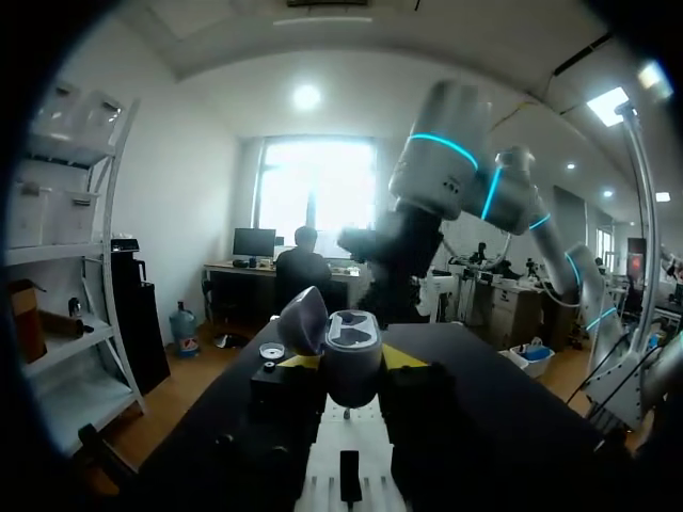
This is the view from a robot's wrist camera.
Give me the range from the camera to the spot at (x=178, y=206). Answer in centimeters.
roughly 165.3 centimeters
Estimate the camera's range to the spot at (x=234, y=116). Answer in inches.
roughly 80.1 inches
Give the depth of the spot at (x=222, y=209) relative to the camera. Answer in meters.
roughly 2.479 meters
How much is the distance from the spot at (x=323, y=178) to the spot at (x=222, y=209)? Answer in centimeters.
roughly 138.9 centimeters
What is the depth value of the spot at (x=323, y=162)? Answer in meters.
roughly 2.774 meters
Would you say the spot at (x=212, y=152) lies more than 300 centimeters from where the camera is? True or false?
false
